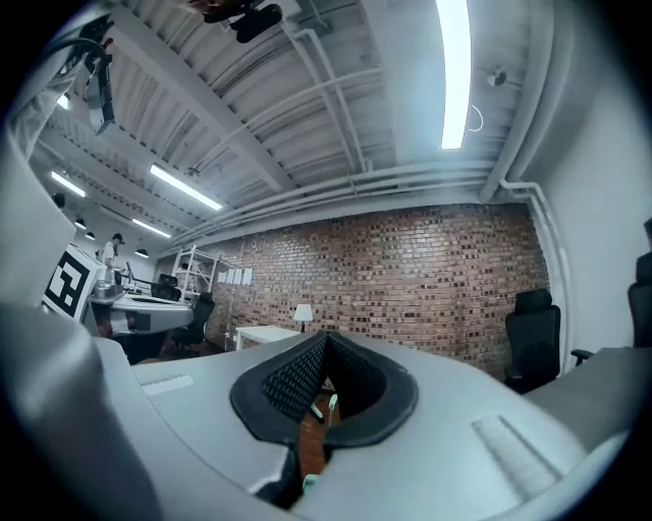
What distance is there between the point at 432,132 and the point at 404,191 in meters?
0.85

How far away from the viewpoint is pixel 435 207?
1702 mm

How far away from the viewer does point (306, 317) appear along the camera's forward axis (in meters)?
1.62

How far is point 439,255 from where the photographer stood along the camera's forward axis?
60.24 inches

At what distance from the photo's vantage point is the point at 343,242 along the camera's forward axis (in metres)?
2.08

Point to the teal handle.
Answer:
[310,481]

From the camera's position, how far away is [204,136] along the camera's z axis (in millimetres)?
1433

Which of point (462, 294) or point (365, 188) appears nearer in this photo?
point (462, 294)

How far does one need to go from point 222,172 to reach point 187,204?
1841 millimetres

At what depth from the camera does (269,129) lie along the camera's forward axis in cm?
151.6

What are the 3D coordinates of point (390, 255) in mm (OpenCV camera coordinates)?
(781, -20, 1767)

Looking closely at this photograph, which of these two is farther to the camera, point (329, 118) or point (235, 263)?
point (235, 263)

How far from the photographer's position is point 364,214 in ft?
6.86

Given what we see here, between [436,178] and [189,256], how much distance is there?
5315 millimetres

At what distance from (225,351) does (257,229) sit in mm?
2467

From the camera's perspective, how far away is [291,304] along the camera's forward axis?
6.860 feet

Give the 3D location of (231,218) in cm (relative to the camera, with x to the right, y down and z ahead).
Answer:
(-198.4, -83.2, 290.3)

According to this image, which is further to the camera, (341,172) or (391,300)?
(341,172)
